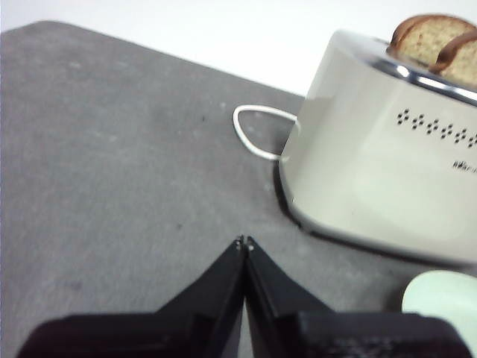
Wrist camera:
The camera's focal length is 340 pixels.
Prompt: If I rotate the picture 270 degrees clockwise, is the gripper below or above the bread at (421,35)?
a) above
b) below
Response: b) below

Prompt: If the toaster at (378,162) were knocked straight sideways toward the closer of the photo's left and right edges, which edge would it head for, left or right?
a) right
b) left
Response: a) right

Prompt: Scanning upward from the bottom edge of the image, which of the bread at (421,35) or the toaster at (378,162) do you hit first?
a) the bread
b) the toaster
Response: b) the toaster

